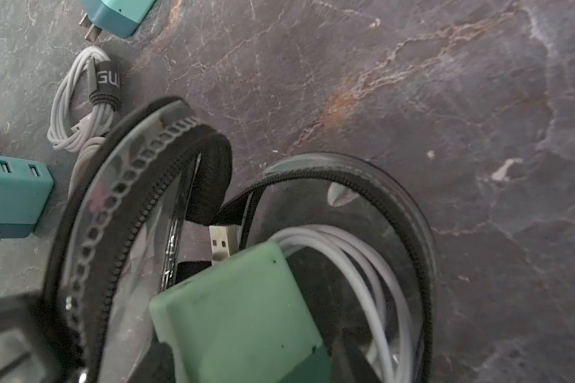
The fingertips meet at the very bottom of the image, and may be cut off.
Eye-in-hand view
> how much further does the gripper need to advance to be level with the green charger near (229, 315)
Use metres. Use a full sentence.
Ignoring sideways offset, the green charger near (229, 315) is ahead of the fingertips along the gripper's pointing direction by 0.012 meters.
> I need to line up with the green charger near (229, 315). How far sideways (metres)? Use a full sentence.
The off-center distance of the green charger near (229, 315) from the gripper centerline is 0.005 meters left.
